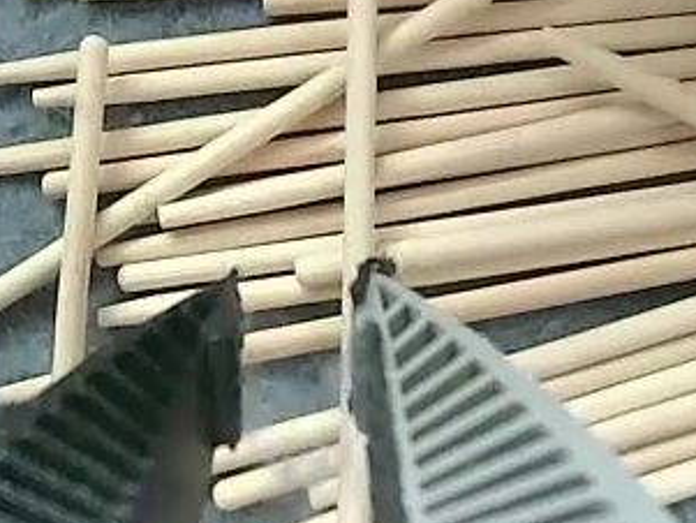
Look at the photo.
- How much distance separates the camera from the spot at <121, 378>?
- 11.3 centimetres
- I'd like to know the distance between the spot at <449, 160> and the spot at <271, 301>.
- 4.3 centimetres
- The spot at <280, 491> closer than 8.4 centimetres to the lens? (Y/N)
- N
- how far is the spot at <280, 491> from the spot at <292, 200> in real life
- 5.4 centimetres
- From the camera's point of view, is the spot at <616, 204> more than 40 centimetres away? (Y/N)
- N
